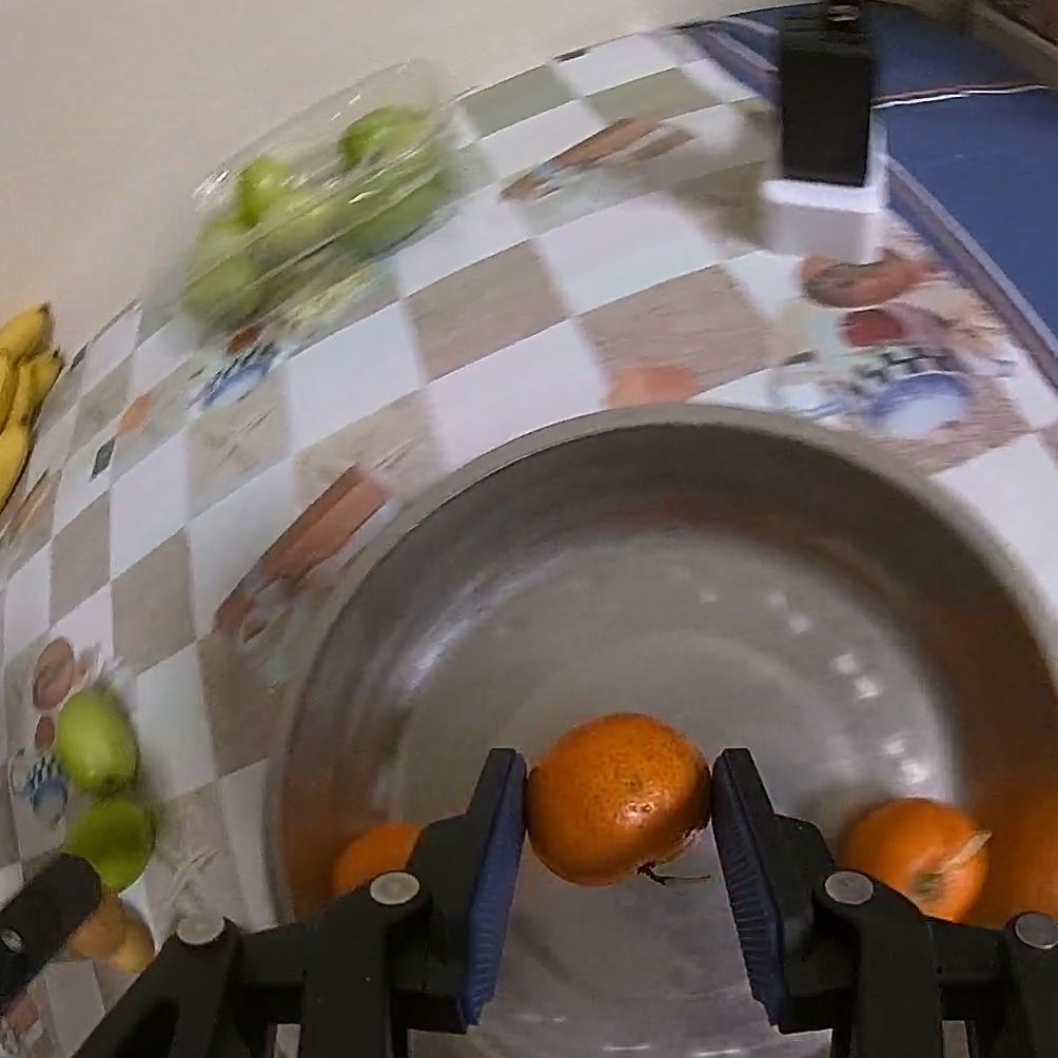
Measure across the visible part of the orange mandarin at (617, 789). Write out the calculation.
Physical span ≈ 3.2 cm
Endpoints: (617, 712), (617, 882)
Apparent span = 882 − 712 = 170 px
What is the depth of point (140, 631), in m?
0.248
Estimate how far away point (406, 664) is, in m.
0.202
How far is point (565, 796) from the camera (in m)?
0.113
